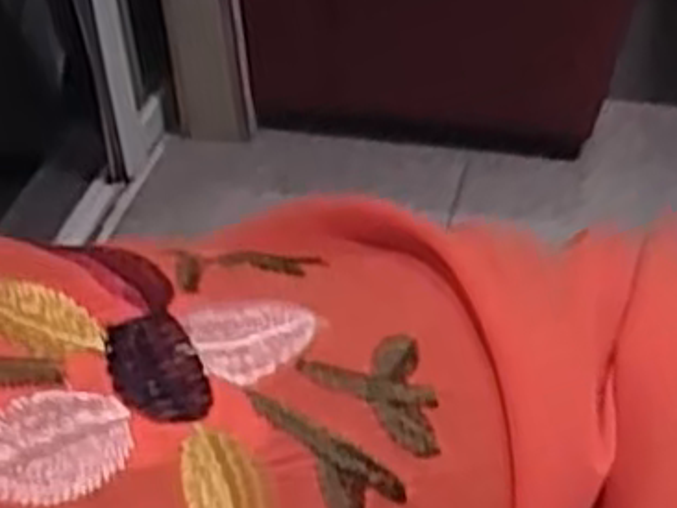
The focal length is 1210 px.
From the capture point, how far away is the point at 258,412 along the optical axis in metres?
0.22

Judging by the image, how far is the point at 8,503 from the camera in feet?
0.63

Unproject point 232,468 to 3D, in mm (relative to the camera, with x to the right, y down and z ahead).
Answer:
(-18, 37, 211)

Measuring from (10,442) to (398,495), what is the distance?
3.03 inches

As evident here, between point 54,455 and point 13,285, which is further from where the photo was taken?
point 13,285

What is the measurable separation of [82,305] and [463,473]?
8.3 centimetres

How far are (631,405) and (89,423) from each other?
125 mm

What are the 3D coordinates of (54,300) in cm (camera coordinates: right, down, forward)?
(-4.8, 0.8, 21.7)

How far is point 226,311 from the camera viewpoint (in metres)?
0.23

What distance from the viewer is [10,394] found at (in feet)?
0.64

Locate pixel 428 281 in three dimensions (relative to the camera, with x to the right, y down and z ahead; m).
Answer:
(0.019, 0.006, 0.261)

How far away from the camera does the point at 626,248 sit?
284mm

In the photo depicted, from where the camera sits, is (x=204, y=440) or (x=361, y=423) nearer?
(x=204, y=440)

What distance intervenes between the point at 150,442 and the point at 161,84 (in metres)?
1.50

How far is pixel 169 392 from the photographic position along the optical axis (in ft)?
0.69

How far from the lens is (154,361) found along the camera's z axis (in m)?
0.21

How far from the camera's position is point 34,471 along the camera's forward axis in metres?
0.19

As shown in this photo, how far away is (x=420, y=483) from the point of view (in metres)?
0.24

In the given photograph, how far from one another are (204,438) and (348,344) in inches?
1.67
